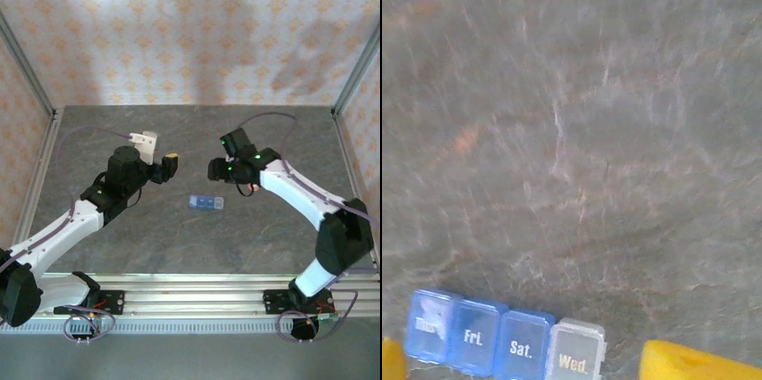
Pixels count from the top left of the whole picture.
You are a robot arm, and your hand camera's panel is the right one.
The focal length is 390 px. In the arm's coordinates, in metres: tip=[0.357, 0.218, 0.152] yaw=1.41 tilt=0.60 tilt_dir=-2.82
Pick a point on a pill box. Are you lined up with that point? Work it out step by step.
Pill box: at (505, 346)
Spot straight below the gripper: (592, 289)
Error right in the image ≈ -0.045 m
Error up in the image ≈ -0.030 m
Image right, in the arm's axes = (cos(yaw), sin(yaw)) = (cos(1.41), sin(1.41)) = (0.160, 0.987)
Image up, in the arm's axes = (-sin(yaw), cos(yaw)) = (-0.987, 0.160)
Move = error right × image right + error up × image up = -0.045 × (0.160, 0.987) + (-0.030) × (-0.987, 0.160) = (0.022, -0.049) m
New position = tip + move = (0.357, 0.218) + (0.022, -0.049) = (0.379, 0.169) m
Distance to move = √(0.022² + (-0.049)²) = 0.054 m
Lined up (within 0.02 m)? 0.054 ≥ 0.02, so no
